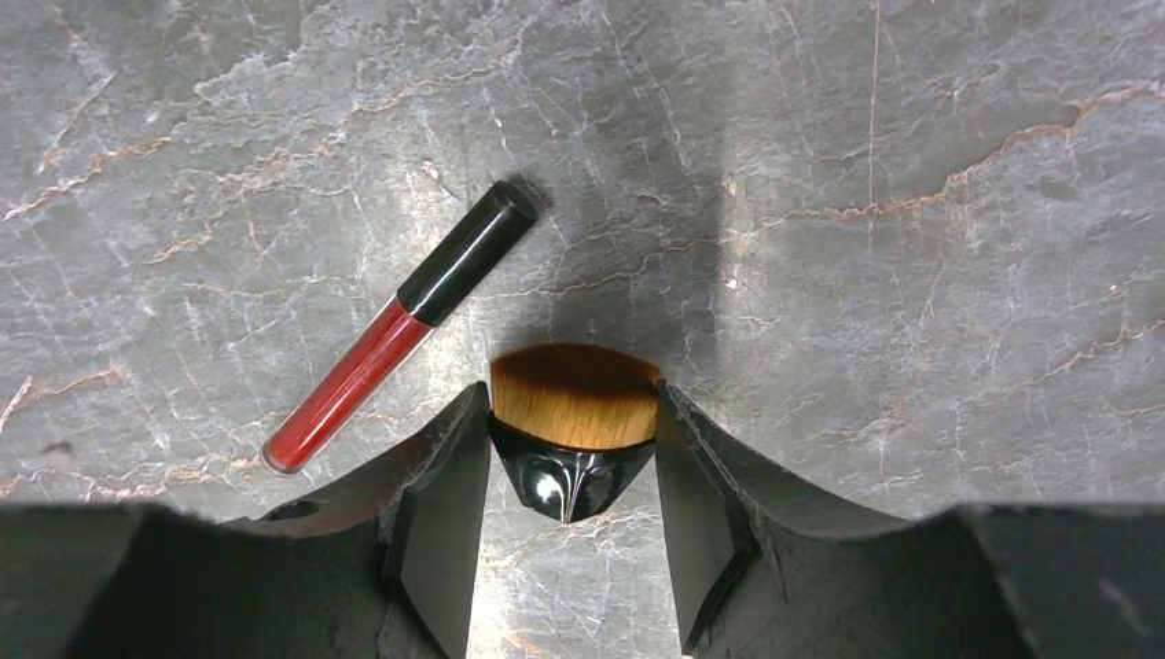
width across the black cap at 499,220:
13 mm
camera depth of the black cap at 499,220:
138 mm
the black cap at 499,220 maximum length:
40 mm
